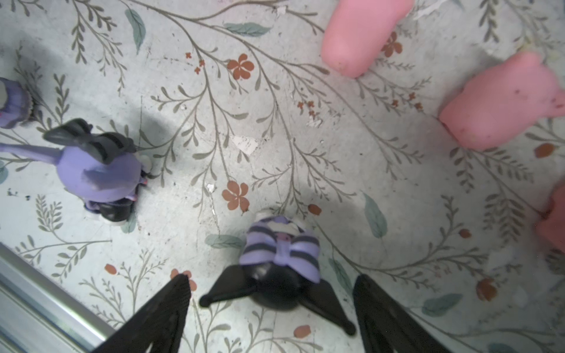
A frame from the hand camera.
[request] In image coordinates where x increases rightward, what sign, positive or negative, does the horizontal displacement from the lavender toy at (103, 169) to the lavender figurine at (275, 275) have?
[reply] positive
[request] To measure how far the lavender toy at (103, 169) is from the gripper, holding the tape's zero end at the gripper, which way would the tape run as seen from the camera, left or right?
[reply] left
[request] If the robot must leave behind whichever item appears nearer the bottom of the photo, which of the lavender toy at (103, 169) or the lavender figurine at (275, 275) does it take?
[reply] the lavender toy
